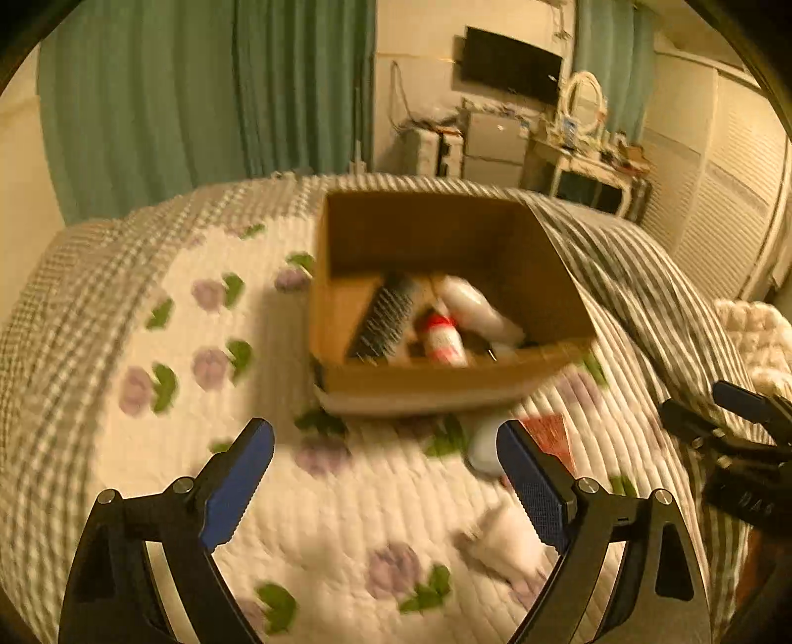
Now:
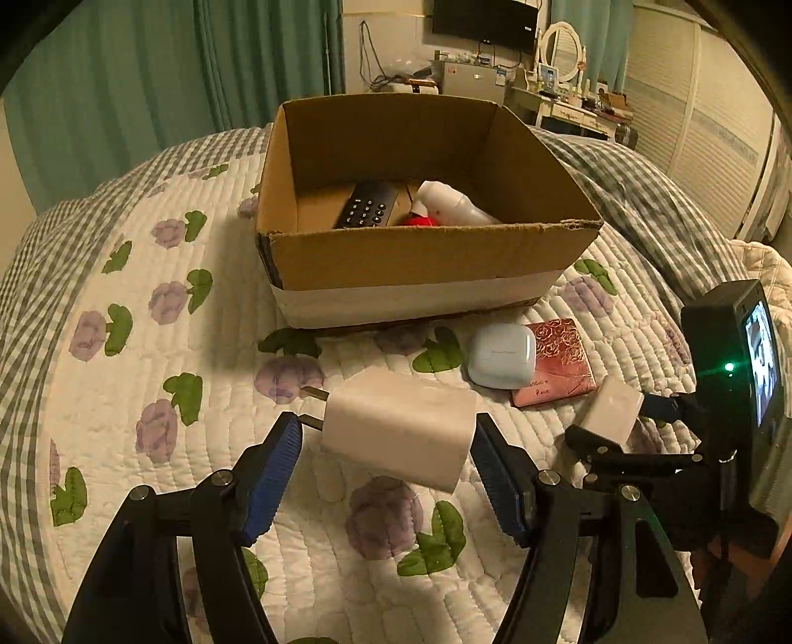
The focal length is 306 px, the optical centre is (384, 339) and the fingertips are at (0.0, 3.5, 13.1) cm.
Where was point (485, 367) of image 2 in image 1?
[483, 457]
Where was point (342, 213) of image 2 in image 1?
[372, 302]
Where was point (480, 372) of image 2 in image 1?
[479, 460]
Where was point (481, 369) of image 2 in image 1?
[480, 458]
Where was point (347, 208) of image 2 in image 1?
[376, 298]
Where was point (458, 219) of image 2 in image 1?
[474, 320]
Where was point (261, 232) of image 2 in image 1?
[314, 355]
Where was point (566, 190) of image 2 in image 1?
[571, 301]
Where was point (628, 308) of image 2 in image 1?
[616, 401]
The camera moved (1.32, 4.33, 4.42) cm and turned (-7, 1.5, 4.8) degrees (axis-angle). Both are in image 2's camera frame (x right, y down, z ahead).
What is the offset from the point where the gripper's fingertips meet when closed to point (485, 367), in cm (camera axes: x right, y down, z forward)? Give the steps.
Match in image 1: (483, 457)
Lens distortion: too large to triangulate
Depth by eye: about 20.2 cm
Right of the camera: about 7.0 cm
Down from the camera: about 1.9 cm
Offset = (right, down, depth) - fingertips = (7.0, 1.9, 20.2) - (0.0, 3.5, 13.1) = (7.0, -1.6, 7.1) cm
Between the fingers? no
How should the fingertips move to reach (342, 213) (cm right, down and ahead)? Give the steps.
Match in image 1: (372, 302)
Lens distortion: too large to triangulate
Depth by eye: about 26.3 cm
Right of the camera: about -3.8 cm
Down from the camera: about -11.6 cm
Offset = (right, down, depth) - fingertips = (-3.8, -11.6, 26.3) - (0.0, 3.5, 13.1) = (-3.8, -15.1, 13.2) cm
Between the fingers? no
